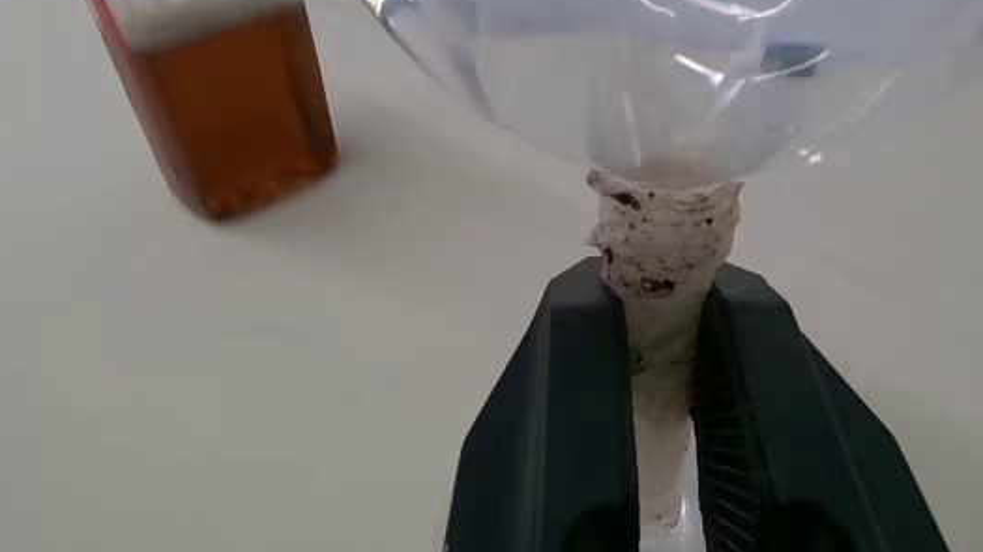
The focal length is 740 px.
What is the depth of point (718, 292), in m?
0.08
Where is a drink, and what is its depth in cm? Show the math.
Pixel: (229, 103)
Endpoints: (210, 34), (254, 207)
Size in the image = √((254 - 210)² + (207 - 34)²) = 179 px
Actual size ≈ 6.0 cm
Depth = focal length × actual size / size in the image = 740 × 6.0 / 179 = 24.8 cm
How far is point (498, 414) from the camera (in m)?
0.07
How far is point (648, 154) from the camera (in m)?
0.07
